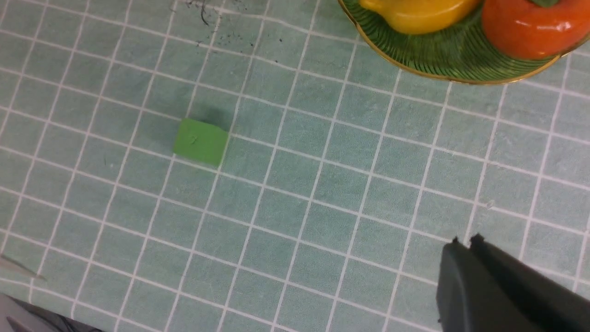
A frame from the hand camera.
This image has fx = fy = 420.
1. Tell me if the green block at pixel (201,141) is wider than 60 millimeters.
no
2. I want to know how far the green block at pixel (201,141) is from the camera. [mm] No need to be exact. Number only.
387
